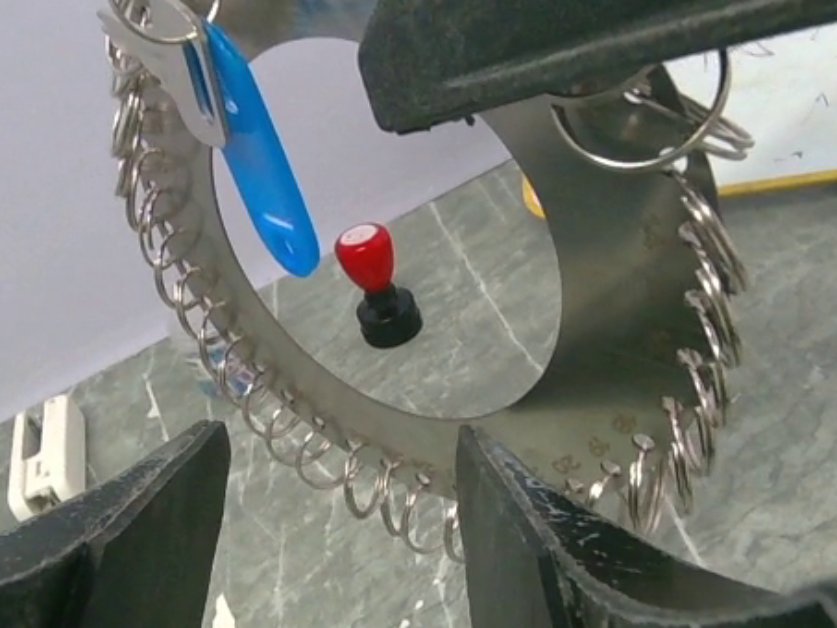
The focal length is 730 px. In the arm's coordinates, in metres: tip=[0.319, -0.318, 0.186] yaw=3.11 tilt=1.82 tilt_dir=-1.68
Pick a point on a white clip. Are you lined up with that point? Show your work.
White clip: at (45, 451)
Going straight down, the gripper lands at: (375, 446)
Gap right in the picture ≈ -0.261 m
Gap up in the picture ≈ 0.223 m
Picture right, in the arm's axes = (cos(yaw), sin(yaw)) = (cos(3.11), sin(3.11)) = (-1.000, 0.032)
Picture up, in the arm's axes = (-sin(yaw), cos(yaw)) = (-0.032, -1.000)
Move = gap right × picture right + gap up × picture up = -0.261 × (-1.000, 0.032) + 0.223 × (-0.032, -1.000) = (0.254, -0.231) m
New position = tip + move = (0.319, -0.318) + (0.254, -0.231) = (0.573, -0.549) m
Length of the move = √(0.254² + (-0.231)²) = 0.343 m
Lined up (within 0.02 m)? 0.343 ≥ 0.02, so no
